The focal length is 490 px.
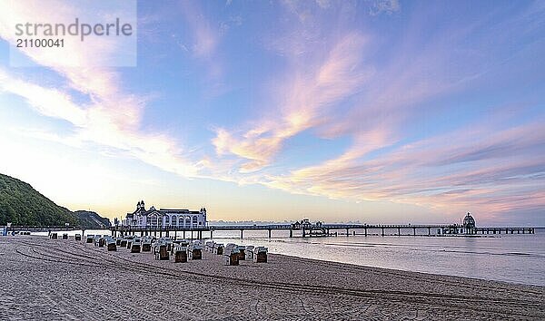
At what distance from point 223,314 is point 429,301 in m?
5.53

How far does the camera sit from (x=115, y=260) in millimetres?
23203

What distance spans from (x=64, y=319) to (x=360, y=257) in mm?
30757

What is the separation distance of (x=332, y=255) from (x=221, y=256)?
14960 mm

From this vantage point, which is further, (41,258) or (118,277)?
(41,258)

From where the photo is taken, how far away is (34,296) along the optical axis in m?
11.0

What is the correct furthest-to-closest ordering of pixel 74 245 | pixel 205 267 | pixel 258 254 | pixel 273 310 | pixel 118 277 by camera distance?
pixel 74 245
pixel 258 254
pixel 205 267
pixel 118 277
pixel 273 310

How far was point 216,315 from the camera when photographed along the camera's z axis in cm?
945

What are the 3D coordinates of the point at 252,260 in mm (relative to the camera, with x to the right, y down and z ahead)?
(-1078, 5295, 25609)

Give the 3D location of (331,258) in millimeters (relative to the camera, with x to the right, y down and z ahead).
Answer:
(4374, 7245, 35688)

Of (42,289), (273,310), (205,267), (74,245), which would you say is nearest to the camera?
(273,310)

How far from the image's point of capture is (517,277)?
2348 cm

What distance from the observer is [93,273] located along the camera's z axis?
16906 millimetres

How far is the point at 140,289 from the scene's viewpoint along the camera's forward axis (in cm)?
1295

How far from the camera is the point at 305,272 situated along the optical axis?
19.7 meters

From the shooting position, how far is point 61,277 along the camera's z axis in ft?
49.7

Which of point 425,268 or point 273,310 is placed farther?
point 425,268

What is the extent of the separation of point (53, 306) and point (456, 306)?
8892mm

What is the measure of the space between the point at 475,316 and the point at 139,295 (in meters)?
7.72

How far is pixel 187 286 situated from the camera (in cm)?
1392

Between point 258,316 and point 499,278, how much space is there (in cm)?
1674

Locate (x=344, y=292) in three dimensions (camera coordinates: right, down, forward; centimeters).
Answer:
(200, 365, 1341)

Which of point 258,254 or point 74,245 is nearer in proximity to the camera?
point 258,254
